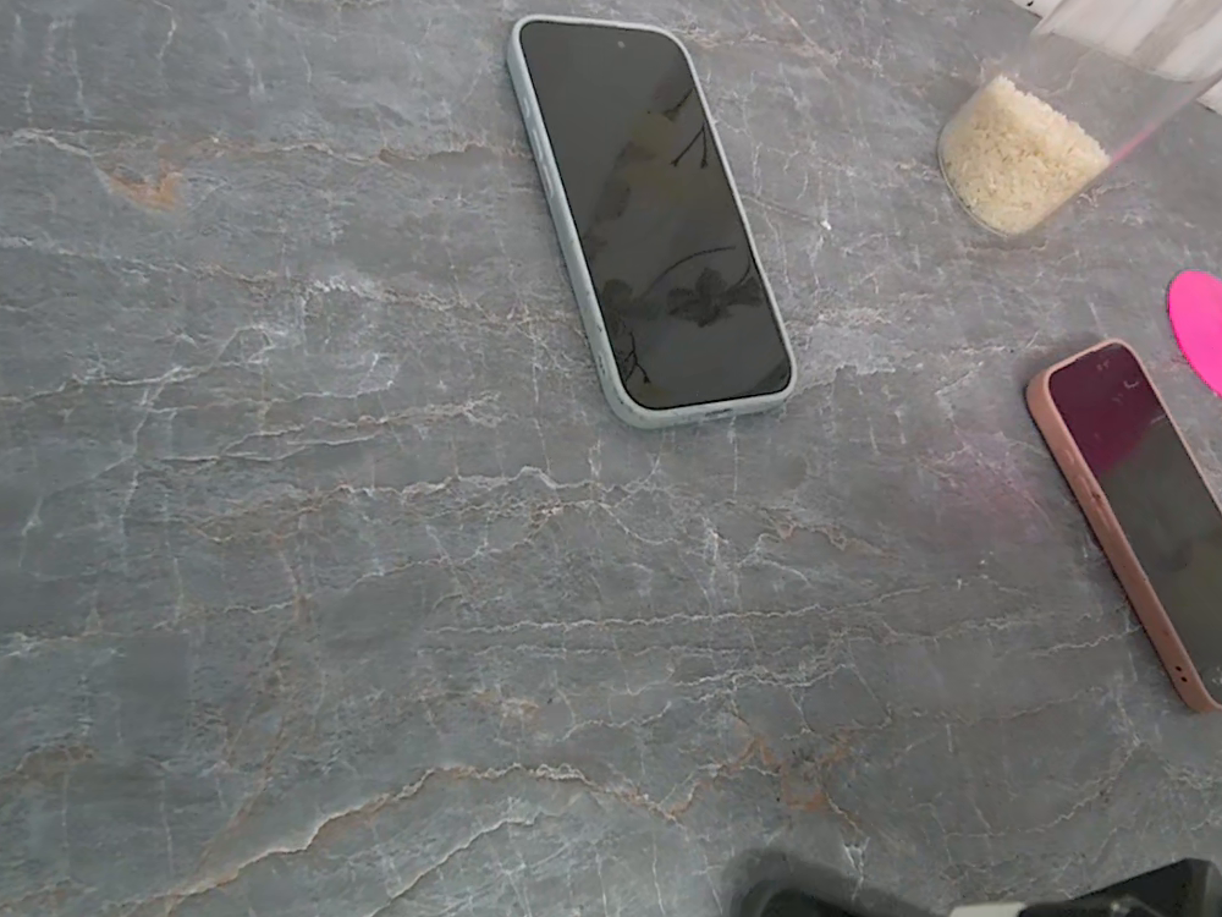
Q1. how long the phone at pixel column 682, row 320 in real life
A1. Around 15.1 cm.

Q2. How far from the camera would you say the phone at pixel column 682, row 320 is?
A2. Around 28.2 cm.

